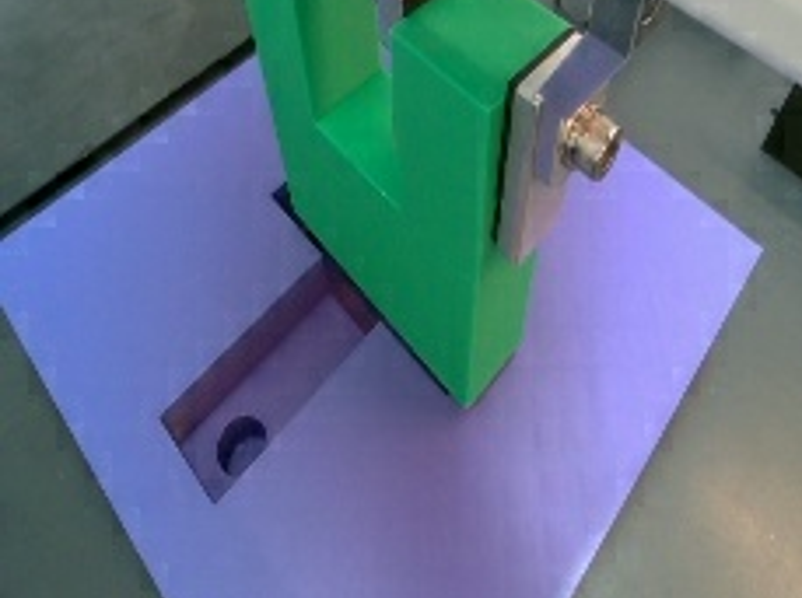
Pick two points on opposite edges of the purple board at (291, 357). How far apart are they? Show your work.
True span ~ 24.0 cm
Opposite edges: (38, 217), (604, 531)
Span in the image = sqrt((604 - 38)**2 + (531 - 217)**2) = 647 px
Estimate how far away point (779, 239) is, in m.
0.30
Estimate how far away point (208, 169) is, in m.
0.24
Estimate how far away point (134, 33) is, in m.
0.32
